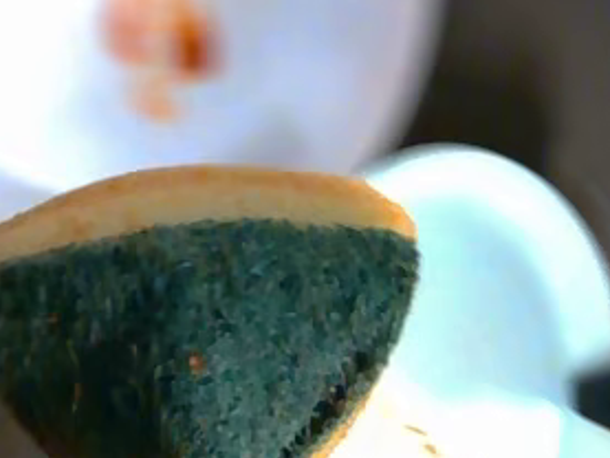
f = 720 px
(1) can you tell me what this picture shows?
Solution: it's a close-up of a sponge with a dark green scrubby side and a yellowish-orange edge, with a blurry white dish with reddish-orange stains and a pale blue-white dish behind it.
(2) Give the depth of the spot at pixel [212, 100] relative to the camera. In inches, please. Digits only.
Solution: 8.5
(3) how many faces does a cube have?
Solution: a cube has six faces.
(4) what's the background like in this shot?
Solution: it's a blurry scene with pale, rounded dishes against a dark brownish-black area.
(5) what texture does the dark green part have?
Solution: rough and fibrous, with tiny specks
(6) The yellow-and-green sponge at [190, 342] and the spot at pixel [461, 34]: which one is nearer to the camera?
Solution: yellow-and-green sponge at [190, 342]
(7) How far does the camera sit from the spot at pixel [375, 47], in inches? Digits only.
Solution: 9.8
